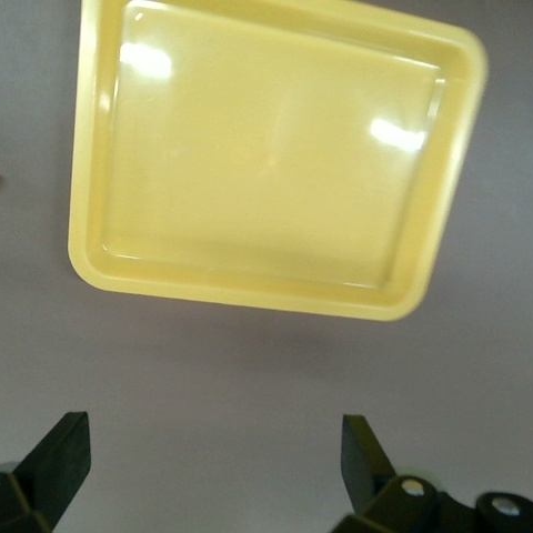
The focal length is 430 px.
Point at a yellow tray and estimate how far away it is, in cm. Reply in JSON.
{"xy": [271, 147], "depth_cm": 38.6}
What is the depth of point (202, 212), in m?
0.39
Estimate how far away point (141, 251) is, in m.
0.40
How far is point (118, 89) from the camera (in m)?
0.36
